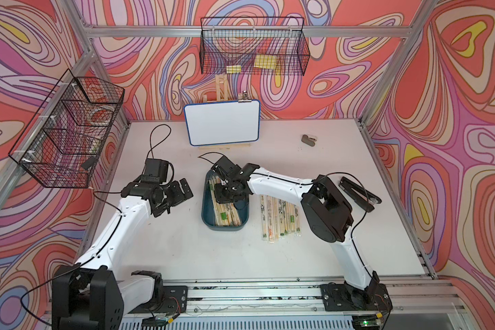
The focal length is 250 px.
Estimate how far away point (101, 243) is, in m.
0.46
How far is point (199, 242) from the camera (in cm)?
88.7
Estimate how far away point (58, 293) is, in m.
0.40
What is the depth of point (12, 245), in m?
0.63
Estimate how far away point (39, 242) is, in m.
0.72
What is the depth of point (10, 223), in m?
0.63
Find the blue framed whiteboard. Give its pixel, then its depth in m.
(211, 128), 1.046 m
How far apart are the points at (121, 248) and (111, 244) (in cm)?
1.9
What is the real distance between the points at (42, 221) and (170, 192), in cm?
38.9
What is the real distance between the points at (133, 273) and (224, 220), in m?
0.34
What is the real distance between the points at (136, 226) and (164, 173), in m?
0.19
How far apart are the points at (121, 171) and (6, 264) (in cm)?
49.1
